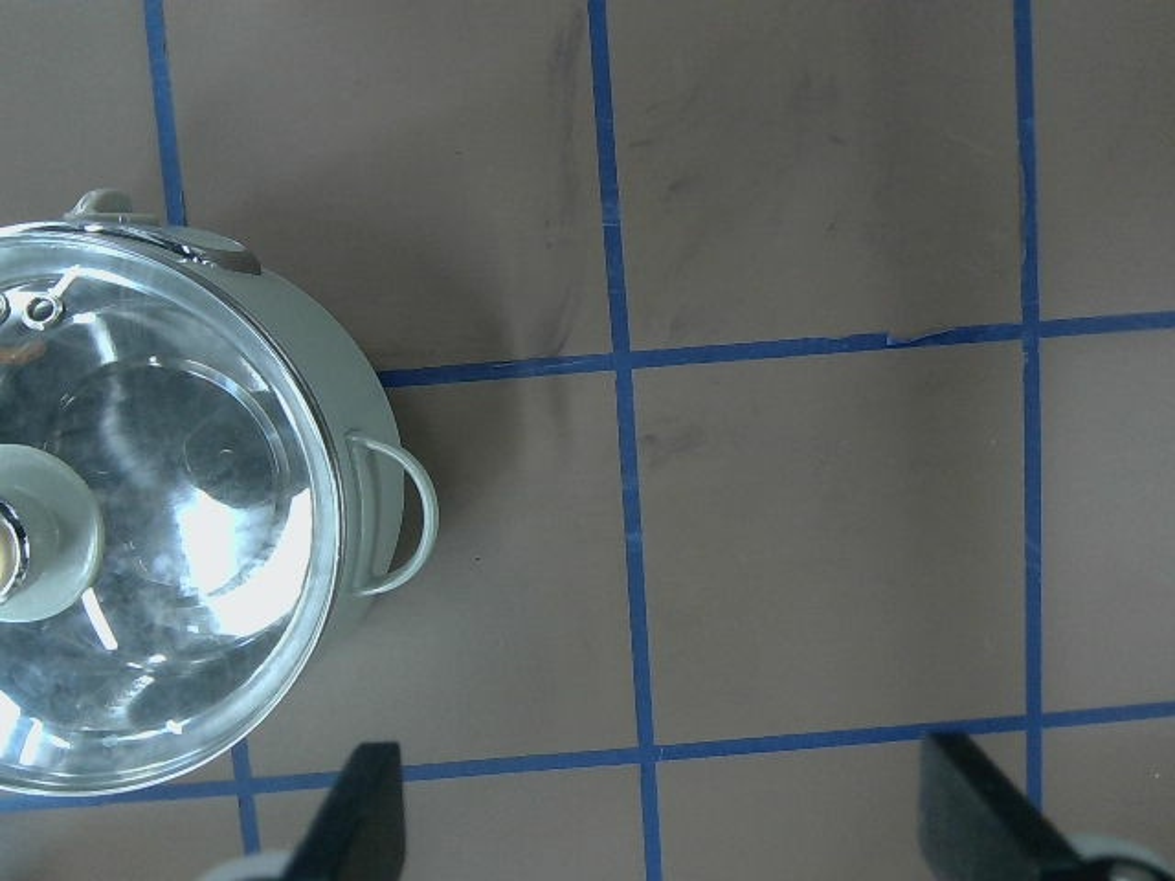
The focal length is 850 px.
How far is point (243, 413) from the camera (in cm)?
44.4
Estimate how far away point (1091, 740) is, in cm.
52.0
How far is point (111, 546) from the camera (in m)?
0.401
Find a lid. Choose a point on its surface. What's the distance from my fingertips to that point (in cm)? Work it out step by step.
Where the fingertips would meet: pixel (656, 753), depth ≈ 16.0 cm
Lid: pixel (169, 490), depth ≈ 42.1 cm
Ahead = object depth - fingertip depth = 42.1 - 16.0 = 26.1 cm
Right of the fingertips ≈ -22.4 cm
Down from the fingertips ≈ -3.2 cm
Distance = √(ahead² + right² + down²) = √(26.1² + (-22.4)² + (-3.2)²) = 34.5 cm
